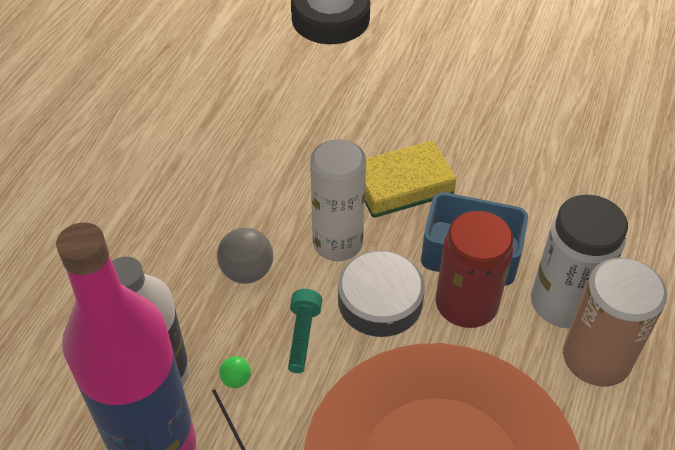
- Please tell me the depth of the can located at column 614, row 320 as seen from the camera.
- 76.2cm
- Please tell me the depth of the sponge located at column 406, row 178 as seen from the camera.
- 97.4cm
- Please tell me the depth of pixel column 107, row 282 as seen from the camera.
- 59.7cm
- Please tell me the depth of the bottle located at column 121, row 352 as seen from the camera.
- 63.3cm
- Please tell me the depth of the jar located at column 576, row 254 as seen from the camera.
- 79.8cm
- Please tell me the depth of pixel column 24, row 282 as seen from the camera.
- 92.1cm
